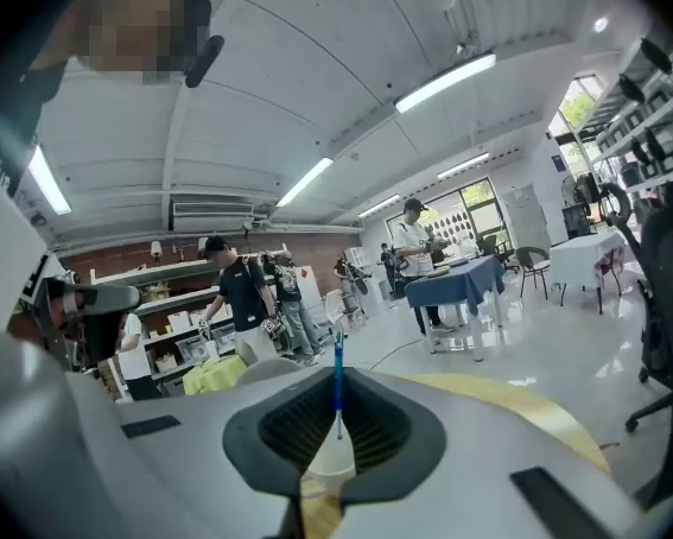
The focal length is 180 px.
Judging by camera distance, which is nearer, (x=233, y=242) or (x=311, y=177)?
(x=311, y=177)

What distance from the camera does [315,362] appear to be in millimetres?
2312

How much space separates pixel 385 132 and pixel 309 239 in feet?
10.45

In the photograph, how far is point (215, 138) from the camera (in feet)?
5.14

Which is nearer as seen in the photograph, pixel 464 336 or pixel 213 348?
pixel 213 348

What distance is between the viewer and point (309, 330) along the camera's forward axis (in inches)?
105.30

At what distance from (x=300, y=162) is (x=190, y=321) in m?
2.84

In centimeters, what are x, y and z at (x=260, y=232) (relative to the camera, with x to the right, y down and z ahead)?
(-161.5, -80.2, 363.0)

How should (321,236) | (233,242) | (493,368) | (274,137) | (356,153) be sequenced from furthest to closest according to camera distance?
(321,236) → (233,242) → (356,153) → (274,137) → (493,368)

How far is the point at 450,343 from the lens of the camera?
1.70 meters

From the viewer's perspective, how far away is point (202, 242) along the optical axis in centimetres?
235.3

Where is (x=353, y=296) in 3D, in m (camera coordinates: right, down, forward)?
(0.377, 0.608, 4.015)

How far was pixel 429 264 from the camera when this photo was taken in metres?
1.98

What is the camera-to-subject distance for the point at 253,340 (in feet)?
4.71

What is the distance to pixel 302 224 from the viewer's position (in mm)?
4328

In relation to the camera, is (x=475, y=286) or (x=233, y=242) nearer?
(x=475, y=286)

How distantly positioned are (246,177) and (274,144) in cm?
76.3

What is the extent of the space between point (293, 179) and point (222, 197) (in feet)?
4.05

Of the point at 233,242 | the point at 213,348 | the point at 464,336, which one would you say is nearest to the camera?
the point at 213,348

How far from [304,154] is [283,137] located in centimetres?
50.8

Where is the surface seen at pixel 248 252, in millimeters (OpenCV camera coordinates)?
(-1836, -369, 3542)

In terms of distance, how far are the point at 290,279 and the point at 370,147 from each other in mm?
2479

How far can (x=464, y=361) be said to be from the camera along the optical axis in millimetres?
1298
